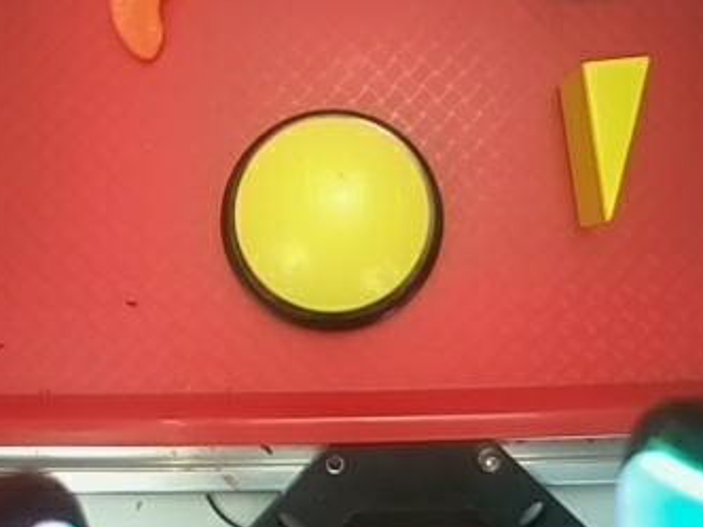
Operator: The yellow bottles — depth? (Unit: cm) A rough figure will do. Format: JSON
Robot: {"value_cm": null}
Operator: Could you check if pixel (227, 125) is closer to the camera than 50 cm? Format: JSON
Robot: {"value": true}
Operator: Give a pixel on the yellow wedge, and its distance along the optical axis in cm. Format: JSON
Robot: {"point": [606, 140], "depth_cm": 26}
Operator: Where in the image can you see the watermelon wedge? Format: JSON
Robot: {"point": null}
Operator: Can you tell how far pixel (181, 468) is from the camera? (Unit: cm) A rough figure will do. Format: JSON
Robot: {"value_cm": 29}
